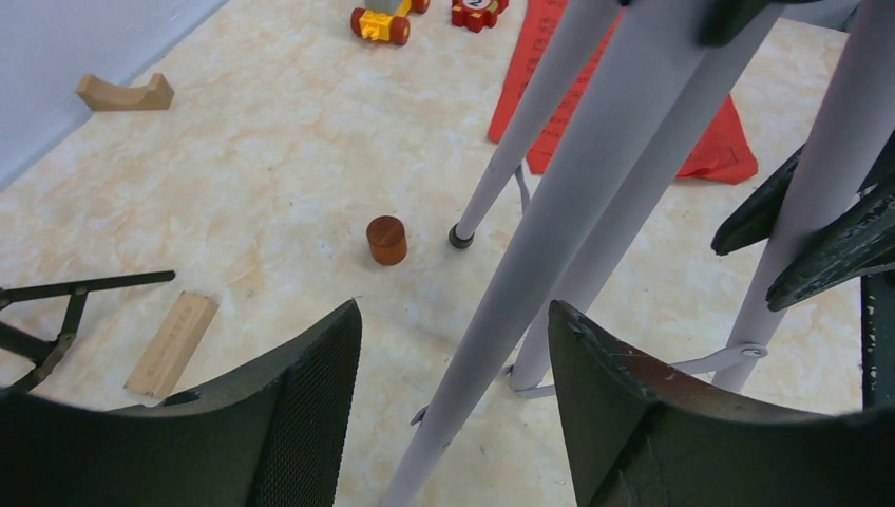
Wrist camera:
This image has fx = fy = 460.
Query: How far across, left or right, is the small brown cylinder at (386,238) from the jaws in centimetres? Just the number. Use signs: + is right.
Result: -5.2
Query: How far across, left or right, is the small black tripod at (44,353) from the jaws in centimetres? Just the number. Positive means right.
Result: -27.6
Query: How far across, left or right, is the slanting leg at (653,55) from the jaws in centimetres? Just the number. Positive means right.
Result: +3.9
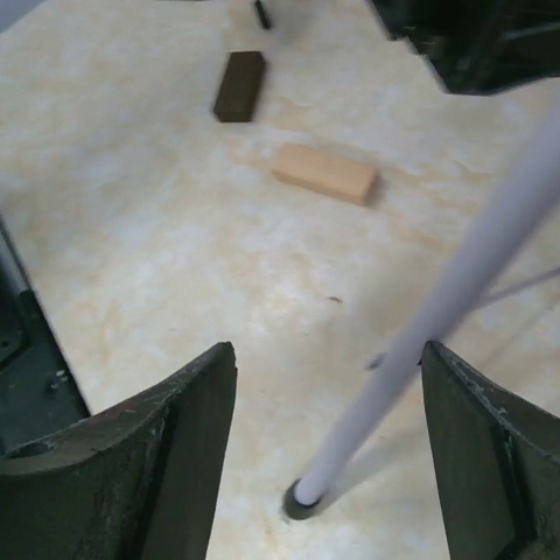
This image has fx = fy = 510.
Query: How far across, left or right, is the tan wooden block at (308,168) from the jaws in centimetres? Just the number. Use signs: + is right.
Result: -1.8
